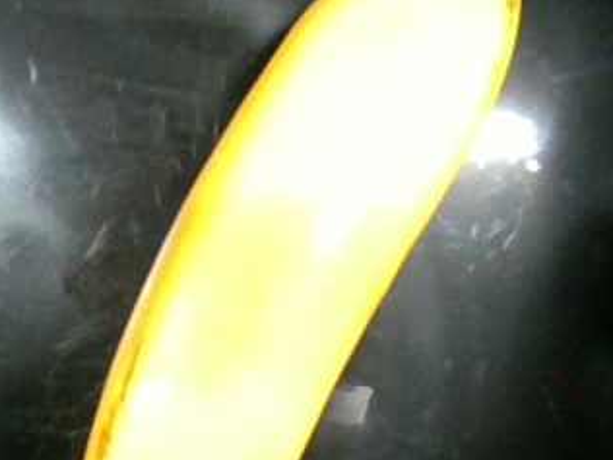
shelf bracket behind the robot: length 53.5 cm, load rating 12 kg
> How distant is point (202, 338) from the banana @ (270, 336) in inches?
0.4
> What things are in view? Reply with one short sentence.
A yellow banana lies on a shiny dark surface with some bright reflections.
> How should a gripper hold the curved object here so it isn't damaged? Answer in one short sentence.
Grip it gently around the middle, since squeezing hard could bruise it.
> Say the depth of the banana @ (270, 336). I need it in inches.
4.6
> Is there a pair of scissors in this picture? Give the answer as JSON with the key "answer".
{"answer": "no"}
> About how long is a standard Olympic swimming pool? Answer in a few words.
50 metres
> dist point (408, 101) to point (260, 379) in inches?
1.9
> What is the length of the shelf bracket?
53.5 cm
> Okay, point (260, 379) versus point (388, 457): which one's closer to the camera?
point (260, 379)
